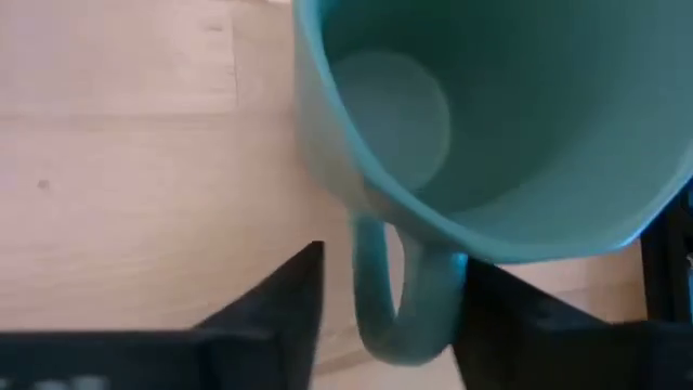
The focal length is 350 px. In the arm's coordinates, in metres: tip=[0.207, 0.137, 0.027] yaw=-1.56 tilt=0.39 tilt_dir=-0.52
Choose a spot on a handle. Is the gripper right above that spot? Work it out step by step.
Handle: pixel (407, 336)
Going straight down, the gripper lands at: (379, 253)
Gap right in the picture ~ -0.002 m
Gap up in the picture ~ -0.014 m
Picture right, in the arm's axes = (cos(yaw), sin(yaw)) = (cos(-1.56), sin(-1.56)) = (0.011, -1.000)
Picture up, in the arm's axes = (-sin(yaw), cos(yaw)) = (1.000, 0.011)
Move = gap right * picture right + gap up * picture up = -0.002 * (0.011, -1.000) + (-0.014) * (1.000, 0.011) = (-0.014, 0.002) m
Goal = tip + move = (0.207, 0.137) + (-0.014, 0.002) = (0.193, 0.139) m
Length of the move = sqrt((-0.014)**2 + 0.002**2) = 0.014 m
Lined up (within 0.02 m)? 0.014 < 0.02, so yes
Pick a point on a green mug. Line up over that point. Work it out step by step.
Green mug: pixel (419, 120)
Going straight down, the gripper lands at: (379, 253)
Gap right in the picture ~ 0.028 m
Gap up in the picture ~ 0.048 m
Picture right, in the arm's axes = (cos(yaw), sin(yaw)) = (cos(-1.56), sin(-1.56)) = (0.011, -1.000)
Picture up, in the arm's axes = (-sin(yaw), cos(yaw)) = (1.000, 0.011)
Move = gap right * picture right + gap up * picture up = 0.028 * (0.011, -1.000) + 0.048 * (1.000, 0.011) = (0.048, -0.027) m
Goal = tip + move = (0.207, 0.137) + (0.048, -0.027) = (0.255, 0.110) m
Length of the move = sqrt(0.048**2 + (-0.027)**2) = 0.055 m
Lined up already (within 0.02 m)? 0.055 >= 0.02, so no
